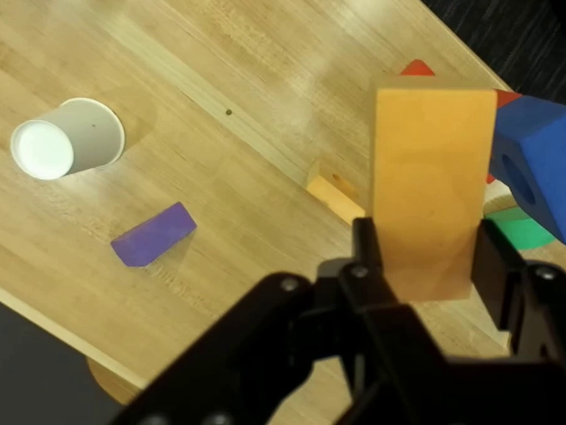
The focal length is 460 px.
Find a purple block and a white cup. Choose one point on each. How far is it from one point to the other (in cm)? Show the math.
Purple block: at (143, 243), depth ~ 53.0 cm
White cup: at (67, 142), depth ~ 43.5 cm
Offset in the image plane ~ 10.9 cm
Depth offset = 53.0 - 43.5 = 9.5 cm
Distance = sqrt(offset in the image plane**2 + depth offset**2) = sqrt(10.9**2 + 9.5**2) = 14.5 cm
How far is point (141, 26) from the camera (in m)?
0.481
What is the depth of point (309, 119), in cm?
52.1
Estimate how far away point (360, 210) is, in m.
0.476
